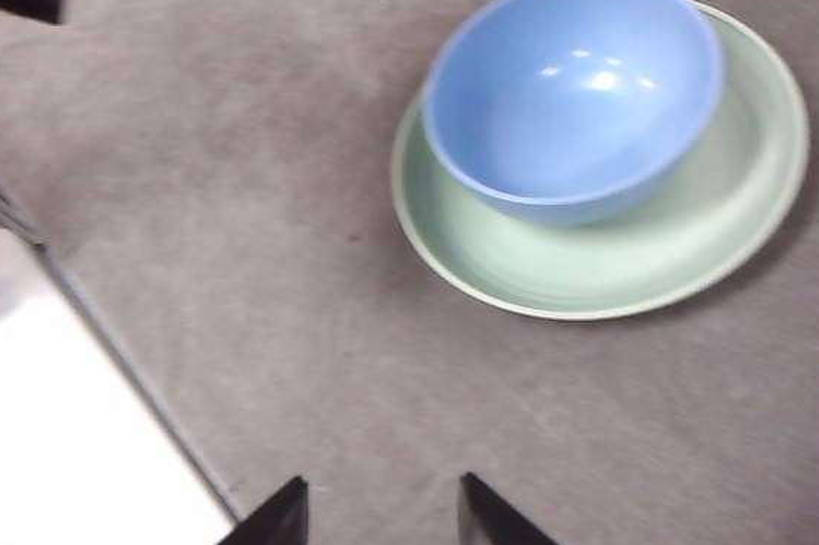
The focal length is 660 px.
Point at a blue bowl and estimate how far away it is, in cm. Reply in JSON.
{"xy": [569, 96], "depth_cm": 36.8}
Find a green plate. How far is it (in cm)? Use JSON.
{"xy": [635, 262], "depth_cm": 32.8}
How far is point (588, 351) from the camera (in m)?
0.326
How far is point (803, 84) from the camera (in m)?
0.345
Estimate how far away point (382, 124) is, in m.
0.426
